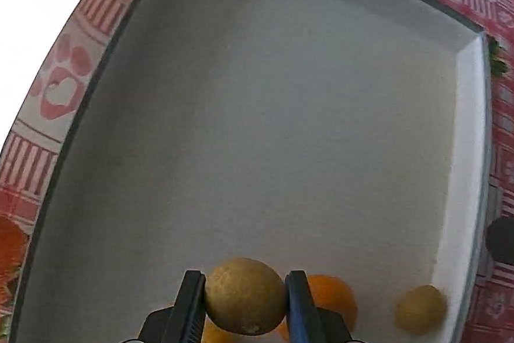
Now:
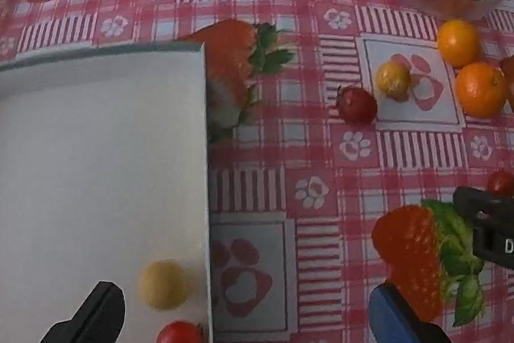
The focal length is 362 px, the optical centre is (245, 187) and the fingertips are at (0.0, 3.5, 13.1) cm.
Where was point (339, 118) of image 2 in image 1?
out of view
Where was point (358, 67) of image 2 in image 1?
out of view
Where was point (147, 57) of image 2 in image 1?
[436, 14]
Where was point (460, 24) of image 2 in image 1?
out of view
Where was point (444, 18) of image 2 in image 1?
out of view
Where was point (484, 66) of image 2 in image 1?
out of view
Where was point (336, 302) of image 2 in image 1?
out of view
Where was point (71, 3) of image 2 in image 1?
out of view
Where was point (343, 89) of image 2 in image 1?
out of view
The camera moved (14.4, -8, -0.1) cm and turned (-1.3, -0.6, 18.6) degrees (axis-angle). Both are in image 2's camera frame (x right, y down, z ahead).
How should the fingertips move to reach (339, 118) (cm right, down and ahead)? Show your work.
Match in image 1: out of view, so can't triangulate
Depth by eye ≈ 21.7 cm
Right of the camera ≈ 5.8 cm
Down from the camera ≈ -4.2 cm
From the fingertips = (right, down, depth) − fingertips = (5.8, -4.2, 21.7) − (0.0, 3.5, 13.1) = (5.8, -7.7, 8.6) cm
Between the fingers? no
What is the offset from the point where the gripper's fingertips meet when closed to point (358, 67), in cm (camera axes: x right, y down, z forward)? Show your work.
Match in image 1: out of view, so can't triangulate
Depth by eye ≈ 22.4 cm
Right of the camera ≈ 7.5 cm
Down from the camera ≈ -8.0 cm
From the fingertips = (right, down, depth) − fingertips = (7.5, -8.0, 22.4) − (0.0, 3.5, 13.1) = (7.5, -11.5, 9.3) cm
Between the fingers? no
